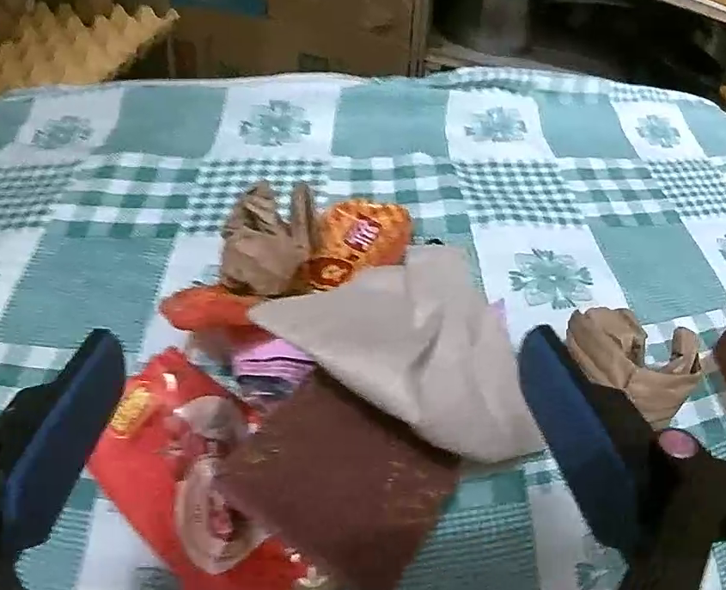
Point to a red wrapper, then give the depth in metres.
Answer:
(182, 479), 0.153 metres

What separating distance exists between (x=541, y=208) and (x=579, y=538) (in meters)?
0.199

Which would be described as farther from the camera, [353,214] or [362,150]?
[362,150]

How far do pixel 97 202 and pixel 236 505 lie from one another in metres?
0.216

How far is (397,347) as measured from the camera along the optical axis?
0.508 ft

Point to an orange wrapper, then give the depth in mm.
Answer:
[363,238], 270 mm

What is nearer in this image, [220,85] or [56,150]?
[56,150]

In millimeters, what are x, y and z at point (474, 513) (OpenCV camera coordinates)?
(42, 83, 185)

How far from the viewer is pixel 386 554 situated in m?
0.148

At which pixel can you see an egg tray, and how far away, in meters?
[45, 49], 0.532 meters

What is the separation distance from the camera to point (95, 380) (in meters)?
0.090

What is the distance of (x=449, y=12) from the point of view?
0.799 meters

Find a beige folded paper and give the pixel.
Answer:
[405, 359]

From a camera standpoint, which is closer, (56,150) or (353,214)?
(353,214)

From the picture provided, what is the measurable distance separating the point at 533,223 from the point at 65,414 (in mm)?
274

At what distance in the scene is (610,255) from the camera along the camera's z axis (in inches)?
11.24

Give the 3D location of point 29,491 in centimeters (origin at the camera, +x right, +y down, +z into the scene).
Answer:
(-4.8, 3.2, 6.4)

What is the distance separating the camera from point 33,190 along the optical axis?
28.3 centimetres

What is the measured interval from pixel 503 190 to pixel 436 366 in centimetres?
19.4

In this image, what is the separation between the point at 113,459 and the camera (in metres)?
0.157

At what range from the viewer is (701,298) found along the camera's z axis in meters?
0.265
